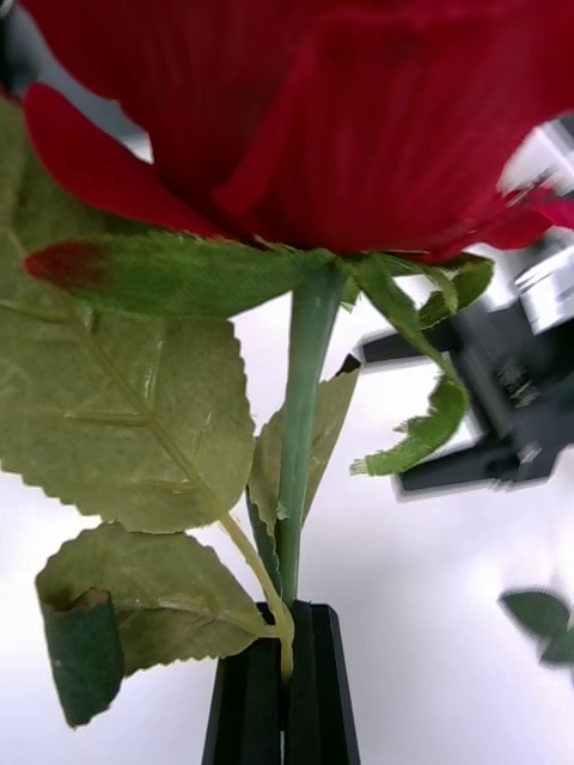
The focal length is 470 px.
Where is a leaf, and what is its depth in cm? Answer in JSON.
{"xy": [535, 612], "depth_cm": 44.2}
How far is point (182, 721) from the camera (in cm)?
30.0
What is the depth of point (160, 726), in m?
0.295
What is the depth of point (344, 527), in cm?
40.5
